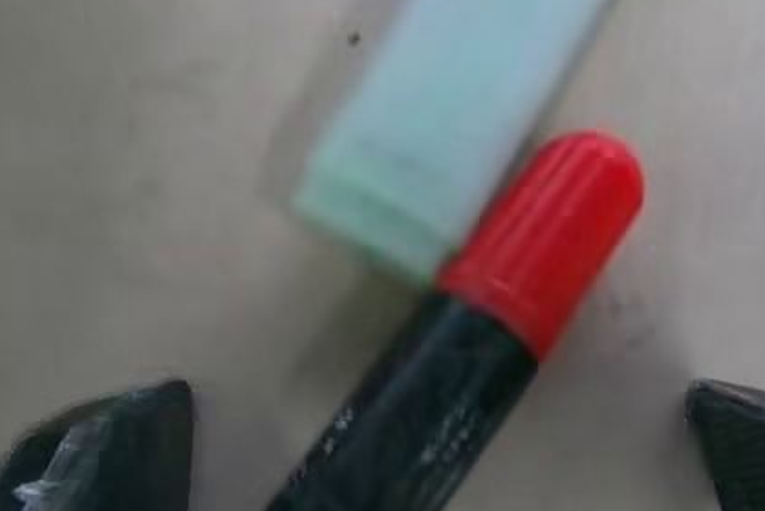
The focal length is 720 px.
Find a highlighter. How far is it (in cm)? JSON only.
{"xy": [484, 68], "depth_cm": 9.6}
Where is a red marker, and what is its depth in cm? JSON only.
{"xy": [416, 425], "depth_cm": 8.7}
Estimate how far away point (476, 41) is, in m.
0.10
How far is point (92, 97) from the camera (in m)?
0.10
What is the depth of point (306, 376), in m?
0.10
